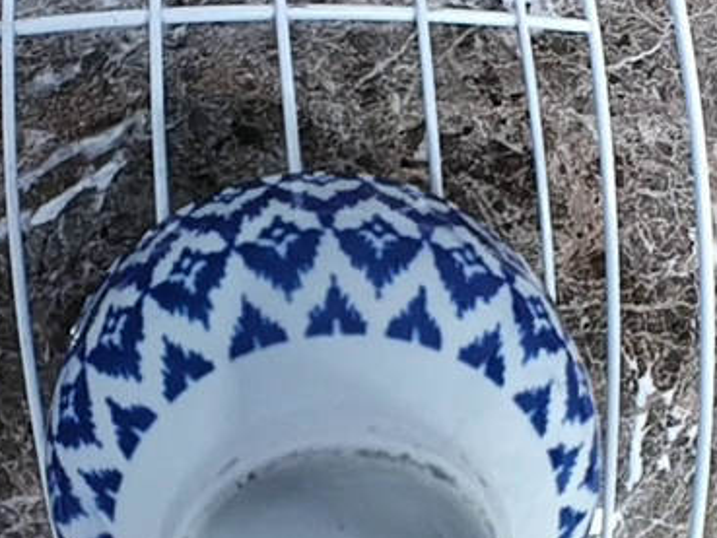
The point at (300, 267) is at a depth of 9 centimeters.
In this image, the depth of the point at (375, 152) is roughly 17 centimeters.
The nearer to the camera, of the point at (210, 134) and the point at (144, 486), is the point at (144, 486).
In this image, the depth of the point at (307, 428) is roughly 8 centimeters.
